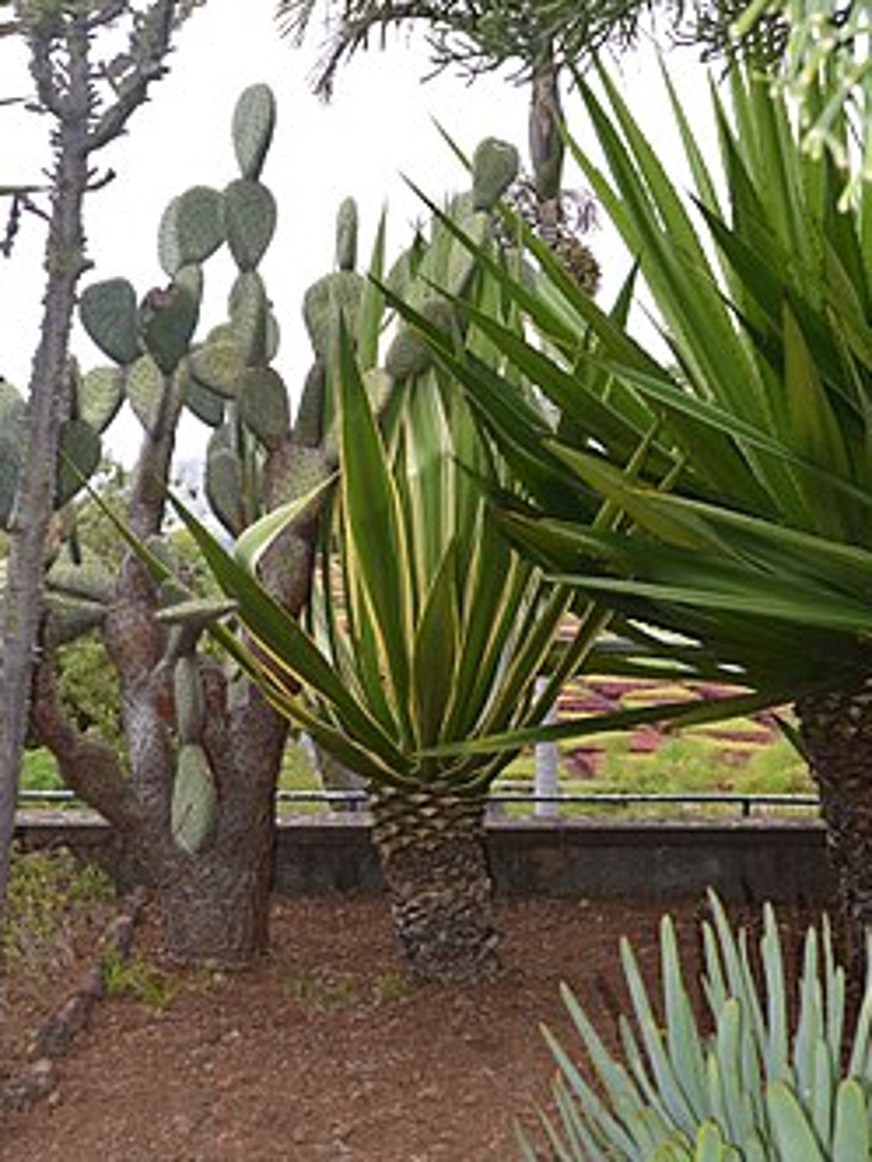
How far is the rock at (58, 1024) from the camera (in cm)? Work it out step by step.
Opposite edges: (84, 995), (39, 1059)
True size: about 21.1 cm
Size in the image = sqrt((84 - 39)^2 + (1059 - 995)^2) = 78 px
Focal length: about 1820 px
Distance = focal length * true size / size in the image = 1820 * 21.1 / 78 = 492.3 cm
